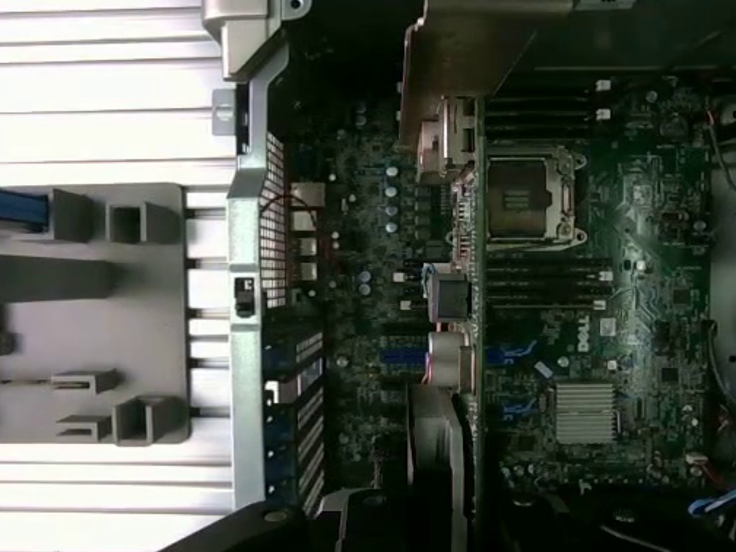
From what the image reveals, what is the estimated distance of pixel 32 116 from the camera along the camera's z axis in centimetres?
48.4

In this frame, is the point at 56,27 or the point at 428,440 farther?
the point at 56,27

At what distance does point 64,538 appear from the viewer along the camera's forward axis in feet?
1.58

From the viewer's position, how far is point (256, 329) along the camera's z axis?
289 millimetres

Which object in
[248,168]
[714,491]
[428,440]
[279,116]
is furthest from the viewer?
[714,491]

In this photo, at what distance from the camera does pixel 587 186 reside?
41.5 cm

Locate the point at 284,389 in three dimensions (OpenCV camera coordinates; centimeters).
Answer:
(-4.7, 6.4, 32.9)

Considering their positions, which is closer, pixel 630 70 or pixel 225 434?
pixel 630 70

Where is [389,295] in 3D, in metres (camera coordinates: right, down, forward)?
(0.016, 0.015, 0.430)

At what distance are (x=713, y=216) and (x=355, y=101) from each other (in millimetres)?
279

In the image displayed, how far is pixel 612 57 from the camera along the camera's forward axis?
1.270 ft

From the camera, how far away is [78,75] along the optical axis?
478 millimetres

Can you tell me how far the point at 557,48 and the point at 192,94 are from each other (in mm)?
279

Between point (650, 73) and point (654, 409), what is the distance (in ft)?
0.80

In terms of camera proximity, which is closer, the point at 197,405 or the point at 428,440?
the point at 428,440

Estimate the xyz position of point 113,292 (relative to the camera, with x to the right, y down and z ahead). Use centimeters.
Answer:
(-20.3, 1.4, 47.0)

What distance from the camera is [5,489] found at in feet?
1.60

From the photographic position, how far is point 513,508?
10.6 centimetres

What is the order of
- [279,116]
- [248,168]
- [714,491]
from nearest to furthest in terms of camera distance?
[248,168], [279,116], [714,491]

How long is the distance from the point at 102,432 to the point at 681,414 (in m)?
0.44

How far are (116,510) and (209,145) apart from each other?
30.7 cm

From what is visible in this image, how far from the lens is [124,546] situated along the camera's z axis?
18.68 inches

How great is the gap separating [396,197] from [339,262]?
6.4cm
